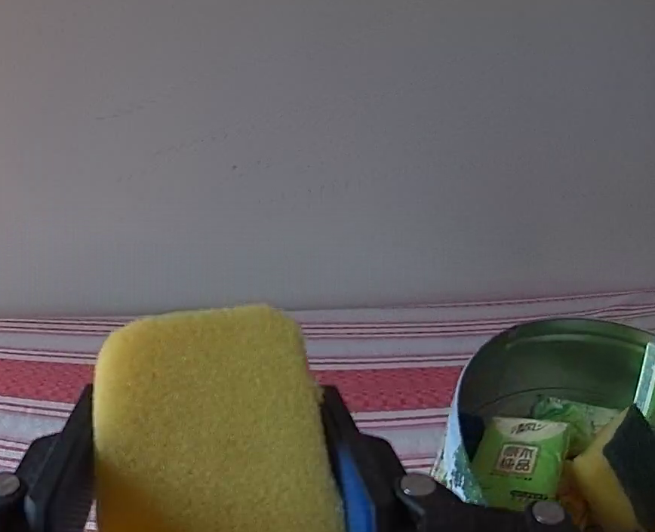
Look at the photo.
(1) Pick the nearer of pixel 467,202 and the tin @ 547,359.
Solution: the tin @ 547,359
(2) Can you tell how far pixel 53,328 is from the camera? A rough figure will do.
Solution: 383 millimeters
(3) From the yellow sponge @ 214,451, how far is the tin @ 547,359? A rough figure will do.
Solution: 294 millimeters
